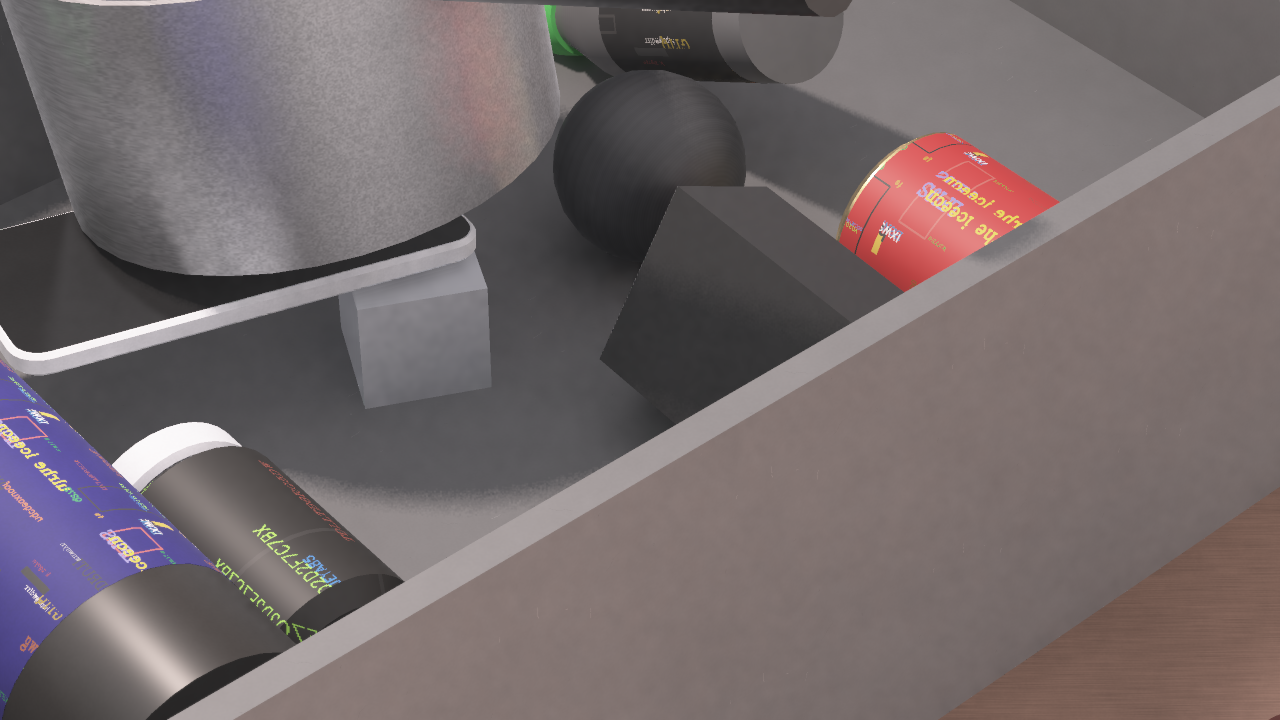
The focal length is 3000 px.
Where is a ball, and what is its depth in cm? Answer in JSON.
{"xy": [641, 155], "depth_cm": 100.2}
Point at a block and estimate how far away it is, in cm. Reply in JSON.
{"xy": [419, 334], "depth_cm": 97.6}
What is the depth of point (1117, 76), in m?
1.132
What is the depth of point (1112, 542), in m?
0.908
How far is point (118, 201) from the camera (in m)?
0.931
